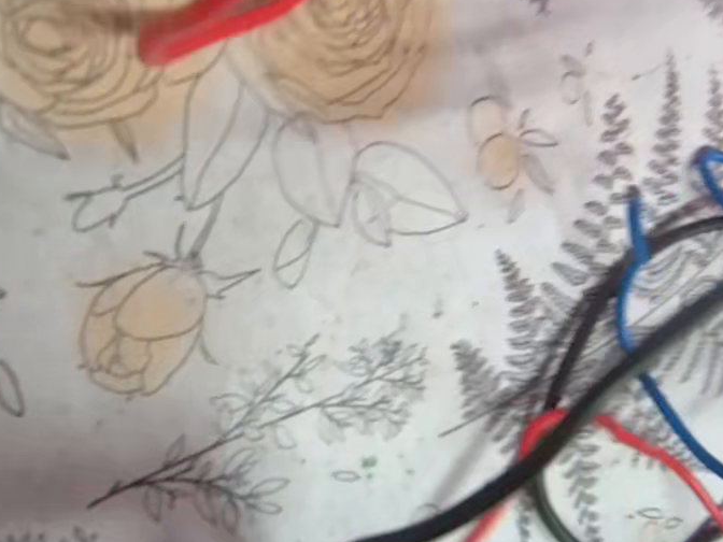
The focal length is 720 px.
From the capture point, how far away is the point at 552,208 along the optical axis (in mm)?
148

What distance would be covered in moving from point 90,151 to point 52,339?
0.024 metres

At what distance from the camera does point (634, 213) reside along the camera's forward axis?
161mm

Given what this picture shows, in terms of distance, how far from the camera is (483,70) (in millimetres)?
134

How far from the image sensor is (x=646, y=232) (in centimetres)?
16.6

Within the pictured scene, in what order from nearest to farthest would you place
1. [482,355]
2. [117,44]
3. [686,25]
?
[117,44], [482,355], [686,25]

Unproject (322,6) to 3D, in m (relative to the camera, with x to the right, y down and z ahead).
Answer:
(-0.006, -0.040, 0.115)

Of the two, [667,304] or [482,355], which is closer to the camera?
[482,355]

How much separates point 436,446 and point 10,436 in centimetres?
7.3

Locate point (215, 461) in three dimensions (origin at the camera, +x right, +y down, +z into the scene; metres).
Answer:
(-0.022, 0.027, 0.113)

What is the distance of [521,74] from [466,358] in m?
0.053

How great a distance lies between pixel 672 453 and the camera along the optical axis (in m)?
0.180

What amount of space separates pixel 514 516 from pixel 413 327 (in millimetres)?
48

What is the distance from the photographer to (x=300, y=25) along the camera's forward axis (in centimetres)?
11.3

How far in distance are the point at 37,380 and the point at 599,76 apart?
0.120 meters

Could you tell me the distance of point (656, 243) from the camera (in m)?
0.168

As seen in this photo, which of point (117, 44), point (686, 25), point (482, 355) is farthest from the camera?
point (686, 25)

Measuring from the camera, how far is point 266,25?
0.360 ft

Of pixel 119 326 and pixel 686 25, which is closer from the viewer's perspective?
pixel 119 326

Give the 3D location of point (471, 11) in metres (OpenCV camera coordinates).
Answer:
(0.020, -0.045, 0.131)

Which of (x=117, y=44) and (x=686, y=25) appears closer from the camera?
(x=117, y=44)

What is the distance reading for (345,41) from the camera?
0.117 m
